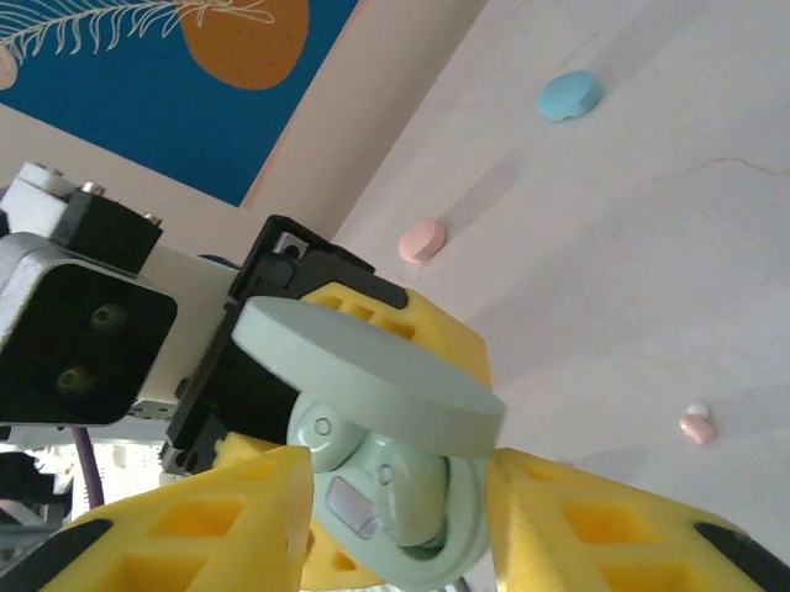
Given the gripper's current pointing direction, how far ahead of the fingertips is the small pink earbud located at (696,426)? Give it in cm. approx. 19.2 cm
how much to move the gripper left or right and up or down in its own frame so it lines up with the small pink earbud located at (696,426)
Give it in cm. right: 20.9 cm, then down: 15.9 cm
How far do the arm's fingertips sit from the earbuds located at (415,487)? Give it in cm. approx. 0.5 cm
